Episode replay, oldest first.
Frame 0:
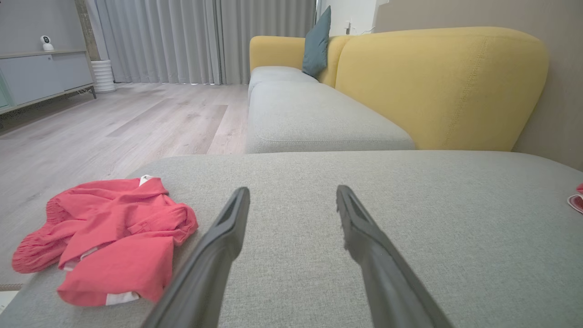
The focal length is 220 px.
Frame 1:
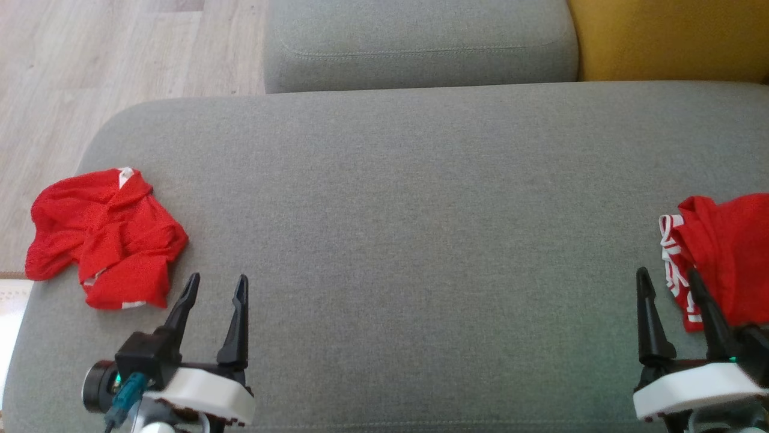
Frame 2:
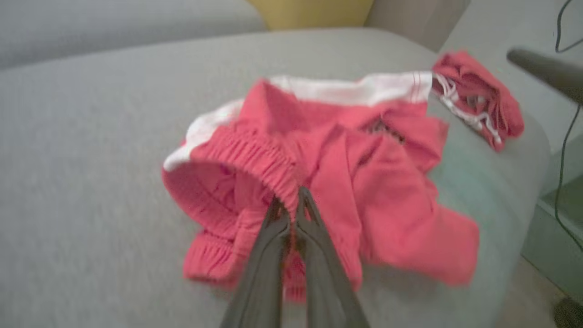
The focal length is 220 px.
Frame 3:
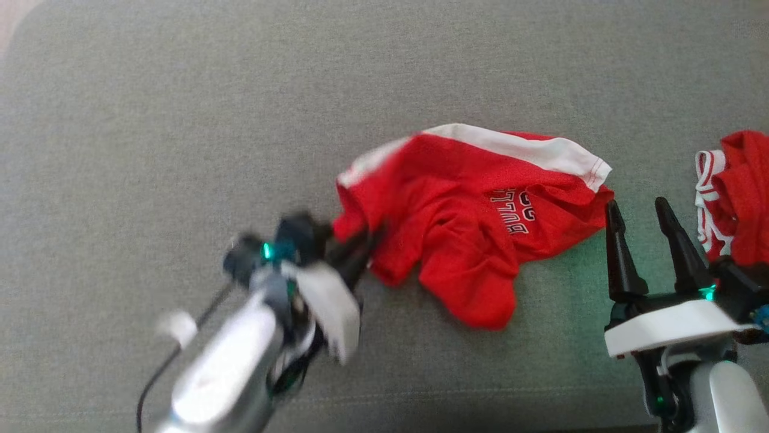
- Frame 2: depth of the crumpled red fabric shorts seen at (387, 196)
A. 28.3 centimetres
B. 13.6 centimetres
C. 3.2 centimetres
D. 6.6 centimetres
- B
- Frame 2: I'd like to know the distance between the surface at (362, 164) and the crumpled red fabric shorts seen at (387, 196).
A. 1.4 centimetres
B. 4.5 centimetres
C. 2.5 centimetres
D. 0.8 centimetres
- C
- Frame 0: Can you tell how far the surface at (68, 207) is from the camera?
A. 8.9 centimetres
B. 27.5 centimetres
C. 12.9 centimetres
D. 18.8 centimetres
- B
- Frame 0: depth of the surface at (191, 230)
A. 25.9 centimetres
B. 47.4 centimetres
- A
